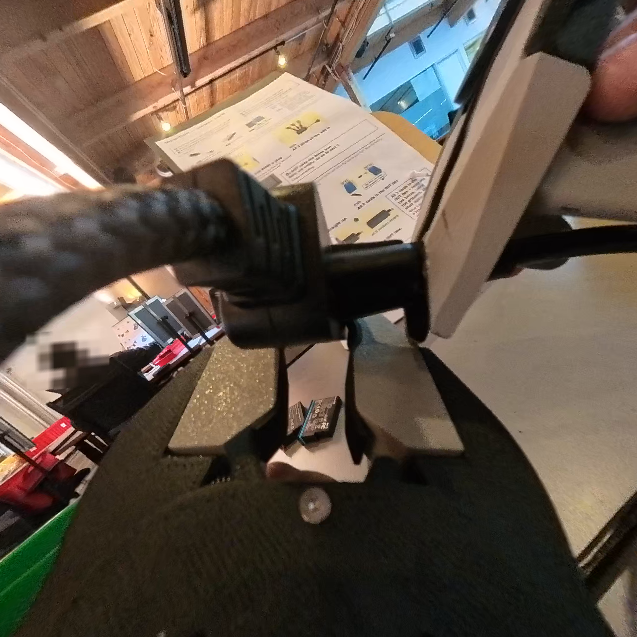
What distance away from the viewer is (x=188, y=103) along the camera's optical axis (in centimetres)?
376.0

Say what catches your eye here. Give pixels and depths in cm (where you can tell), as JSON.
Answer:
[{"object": "strip", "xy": [275, 248], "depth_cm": 5.7}, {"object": "braided cord", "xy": [104, 234]}, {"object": "plug", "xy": [372, 272], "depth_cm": 7.9}, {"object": "printed instruction sheet", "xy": [293, 138], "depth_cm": 41.7}]

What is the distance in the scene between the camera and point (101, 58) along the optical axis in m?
2.640

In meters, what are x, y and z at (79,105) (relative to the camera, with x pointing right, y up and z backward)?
(-2.576, 2.290, -2.876)

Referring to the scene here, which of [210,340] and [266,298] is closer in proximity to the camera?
[266,298]

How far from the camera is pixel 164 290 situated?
4.582m

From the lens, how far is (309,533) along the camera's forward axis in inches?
1.81

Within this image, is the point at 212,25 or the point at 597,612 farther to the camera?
the point at 212,25

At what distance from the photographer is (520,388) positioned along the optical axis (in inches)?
8.04

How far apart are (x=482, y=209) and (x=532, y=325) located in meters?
0.241

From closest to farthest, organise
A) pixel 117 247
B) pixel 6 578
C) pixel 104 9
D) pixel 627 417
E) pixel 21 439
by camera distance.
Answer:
pixel 117 247 < pixel 627 417 < pixel 6 578 < pixel 21 439 < pixel 104 9

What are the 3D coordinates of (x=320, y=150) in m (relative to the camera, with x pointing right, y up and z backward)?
(0.004, 0.254, -0.403)

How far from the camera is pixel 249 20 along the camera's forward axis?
3.385m

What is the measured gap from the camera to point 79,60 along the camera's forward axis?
2.513 metres

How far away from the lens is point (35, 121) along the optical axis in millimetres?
2243

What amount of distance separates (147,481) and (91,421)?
7.433 ft

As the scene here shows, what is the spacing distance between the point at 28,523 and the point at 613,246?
265.3cm

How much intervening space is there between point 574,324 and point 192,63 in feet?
15.336
